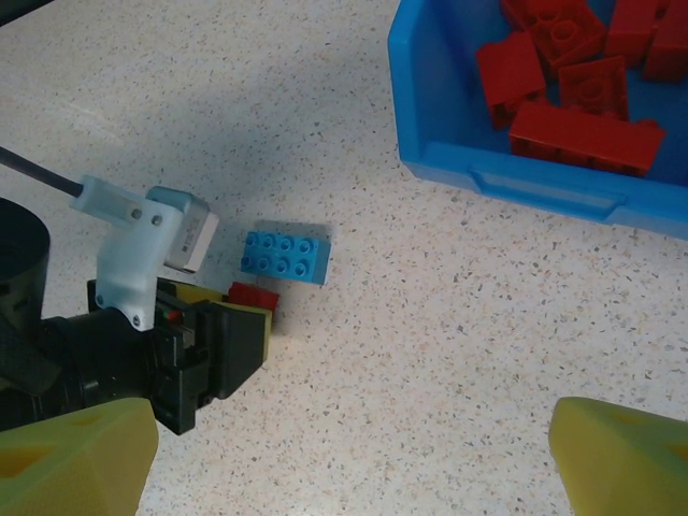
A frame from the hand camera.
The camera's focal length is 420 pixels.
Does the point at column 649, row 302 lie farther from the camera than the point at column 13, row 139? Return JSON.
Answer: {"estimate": false}
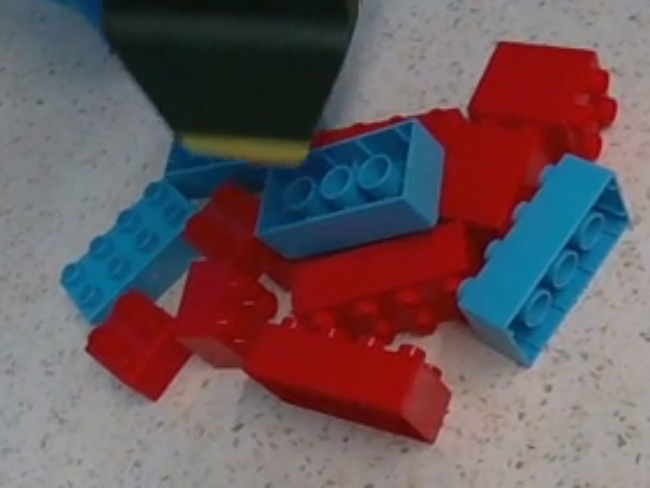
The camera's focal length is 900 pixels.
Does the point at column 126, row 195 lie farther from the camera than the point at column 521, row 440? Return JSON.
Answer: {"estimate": true}
